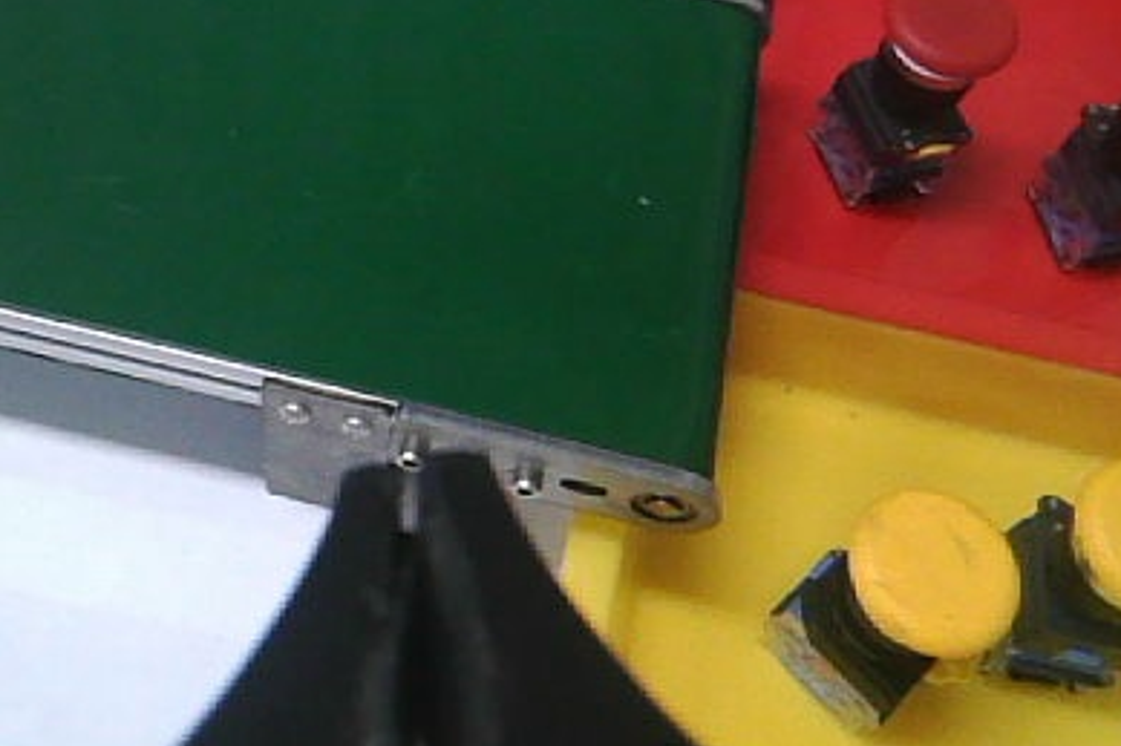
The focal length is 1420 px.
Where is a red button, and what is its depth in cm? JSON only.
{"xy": [952, 24], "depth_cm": 40.7}
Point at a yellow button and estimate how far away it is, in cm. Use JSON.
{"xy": [935, 571], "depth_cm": 31.9}
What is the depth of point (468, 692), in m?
0.08
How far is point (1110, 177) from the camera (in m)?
0.43
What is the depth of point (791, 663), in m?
0.38
